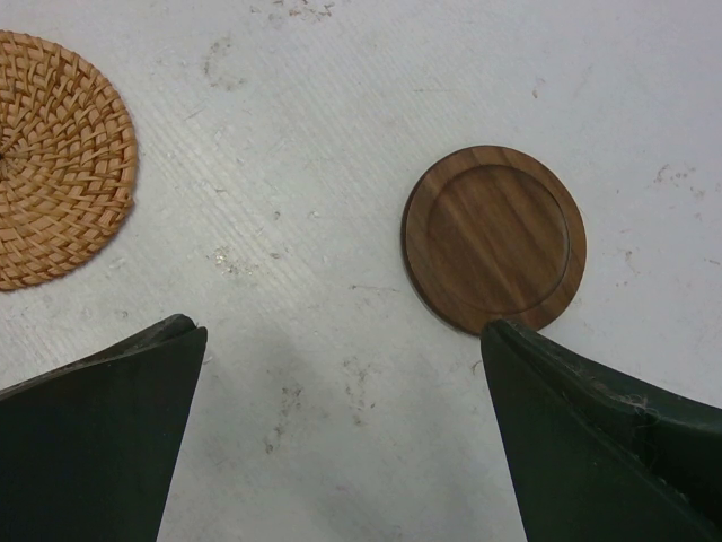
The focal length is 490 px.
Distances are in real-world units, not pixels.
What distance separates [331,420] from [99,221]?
0.407 feet

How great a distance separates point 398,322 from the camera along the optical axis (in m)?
0.216

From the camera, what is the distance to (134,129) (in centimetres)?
20.4

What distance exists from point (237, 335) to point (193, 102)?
10.3 cm

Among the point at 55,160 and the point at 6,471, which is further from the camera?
the point at 55,160

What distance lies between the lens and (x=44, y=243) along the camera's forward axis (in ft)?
0.614

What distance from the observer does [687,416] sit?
7.5 centimetres

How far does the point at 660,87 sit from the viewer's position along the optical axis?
0.262 metres

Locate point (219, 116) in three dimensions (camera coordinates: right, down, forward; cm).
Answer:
(-6.2, -6.7, 21.2)

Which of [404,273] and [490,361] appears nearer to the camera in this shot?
[490,361]

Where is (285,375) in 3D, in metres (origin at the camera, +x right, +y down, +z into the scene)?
(-0.031, 0.043, 0.203)

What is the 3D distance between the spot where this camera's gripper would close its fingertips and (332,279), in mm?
65

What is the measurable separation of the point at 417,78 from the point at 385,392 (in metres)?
0.147

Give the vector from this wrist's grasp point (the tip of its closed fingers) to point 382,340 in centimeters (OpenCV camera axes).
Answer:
(1.6, 1.2, 6.4)

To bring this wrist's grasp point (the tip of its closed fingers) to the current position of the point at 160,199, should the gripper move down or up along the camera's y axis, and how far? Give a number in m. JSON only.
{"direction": "up", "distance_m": 0.048}

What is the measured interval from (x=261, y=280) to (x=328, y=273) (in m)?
0.029

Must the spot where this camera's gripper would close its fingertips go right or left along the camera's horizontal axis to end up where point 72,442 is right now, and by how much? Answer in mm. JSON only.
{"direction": "left", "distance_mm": 42}

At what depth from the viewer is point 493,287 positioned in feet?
0.727

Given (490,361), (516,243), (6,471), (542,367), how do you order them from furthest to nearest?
(516,243)
(490,361)
(542,367)
(6,471)

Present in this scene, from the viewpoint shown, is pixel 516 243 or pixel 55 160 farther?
pixel 516 243

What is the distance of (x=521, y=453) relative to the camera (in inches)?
4.75

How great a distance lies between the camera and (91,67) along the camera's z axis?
0.656 ft

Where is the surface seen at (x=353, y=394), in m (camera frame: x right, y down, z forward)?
(-0.003, 0.052, 0.208)

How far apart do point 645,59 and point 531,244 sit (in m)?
0.130

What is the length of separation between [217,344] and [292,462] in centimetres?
5.7

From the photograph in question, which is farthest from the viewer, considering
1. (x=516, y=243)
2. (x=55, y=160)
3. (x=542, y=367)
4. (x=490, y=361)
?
(x=516, y=243)

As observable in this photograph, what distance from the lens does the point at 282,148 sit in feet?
0.708
